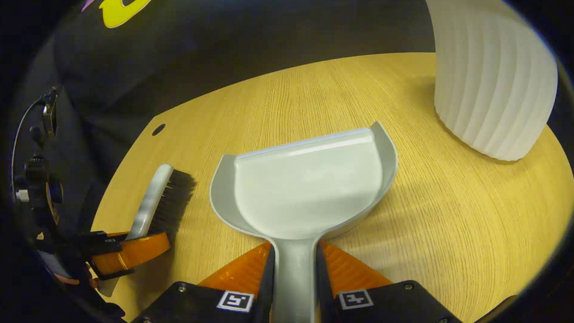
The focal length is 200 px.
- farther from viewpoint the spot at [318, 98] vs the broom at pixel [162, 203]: The spot at [318, 98].
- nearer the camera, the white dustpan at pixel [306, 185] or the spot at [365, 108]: The white dustpan at pixel [306, 185].
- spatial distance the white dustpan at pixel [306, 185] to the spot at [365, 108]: 18 cm.
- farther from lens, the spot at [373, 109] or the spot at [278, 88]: The spot at [278, 88].
